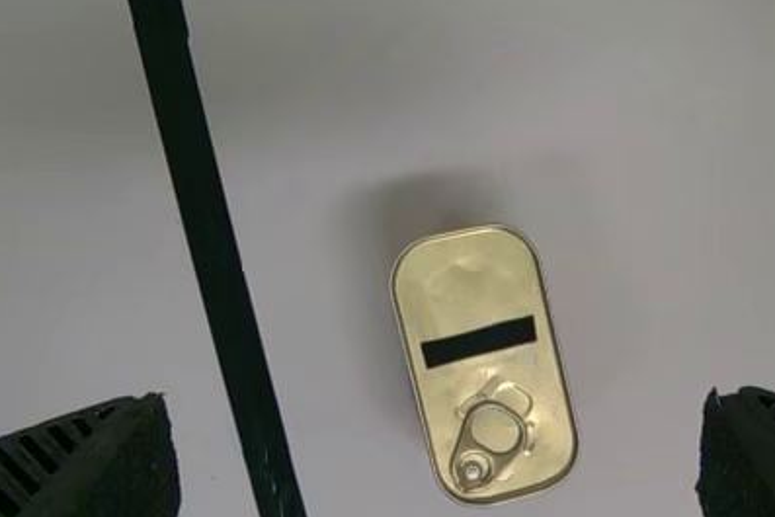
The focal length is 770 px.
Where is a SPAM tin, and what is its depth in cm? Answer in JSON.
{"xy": [489, 367], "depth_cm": 28.3}
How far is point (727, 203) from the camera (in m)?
0.35
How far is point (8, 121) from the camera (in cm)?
29.2
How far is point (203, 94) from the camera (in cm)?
30.5
